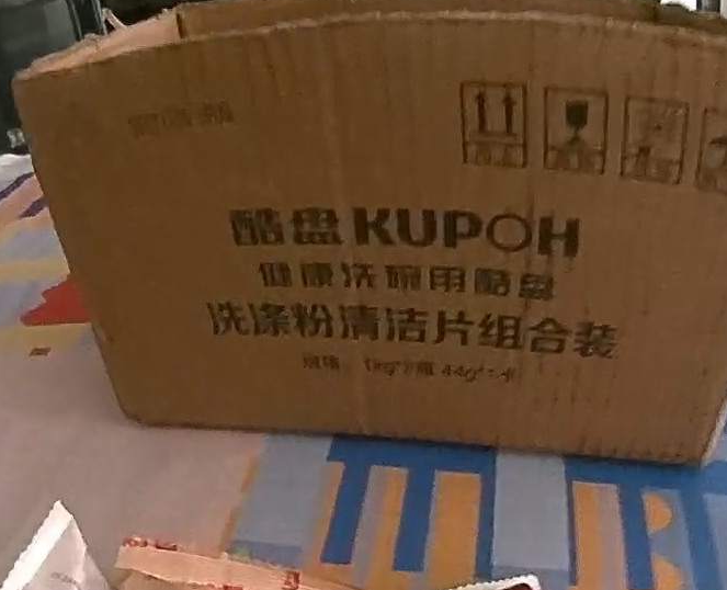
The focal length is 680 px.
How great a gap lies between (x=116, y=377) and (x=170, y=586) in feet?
0.401

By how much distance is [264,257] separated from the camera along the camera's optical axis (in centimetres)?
21.1

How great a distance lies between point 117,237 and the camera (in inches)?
8.50

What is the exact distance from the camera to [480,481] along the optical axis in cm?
22.8

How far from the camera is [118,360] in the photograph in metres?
0.246

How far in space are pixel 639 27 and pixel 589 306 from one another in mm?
85

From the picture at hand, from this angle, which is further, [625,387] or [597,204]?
[625,387]

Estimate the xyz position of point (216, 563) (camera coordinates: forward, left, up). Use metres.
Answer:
(0.159, 0.037, -0.068)

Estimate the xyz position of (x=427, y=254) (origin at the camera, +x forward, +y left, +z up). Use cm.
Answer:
(20.1, -1.9, 1.2)

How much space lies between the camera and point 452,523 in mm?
213

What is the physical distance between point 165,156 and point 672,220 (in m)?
0.147

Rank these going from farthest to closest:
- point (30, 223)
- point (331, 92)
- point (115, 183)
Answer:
point (30, 223) > point (115, 183) > point (331, 92)

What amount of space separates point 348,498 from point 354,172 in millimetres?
110

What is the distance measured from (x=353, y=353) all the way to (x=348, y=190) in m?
0.059

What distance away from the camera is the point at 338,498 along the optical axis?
0.741 feet

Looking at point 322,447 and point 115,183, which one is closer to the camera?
point 115,183

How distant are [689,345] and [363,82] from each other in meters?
0.123

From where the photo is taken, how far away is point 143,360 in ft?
0.801

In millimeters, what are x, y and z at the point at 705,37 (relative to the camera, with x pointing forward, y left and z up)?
(151, -87, 72)

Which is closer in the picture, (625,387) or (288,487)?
(625,387)

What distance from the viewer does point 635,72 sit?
6.31 inches

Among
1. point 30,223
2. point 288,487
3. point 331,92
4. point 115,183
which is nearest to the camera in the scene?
point 331,92

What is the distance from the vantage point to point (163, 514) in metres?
0.224
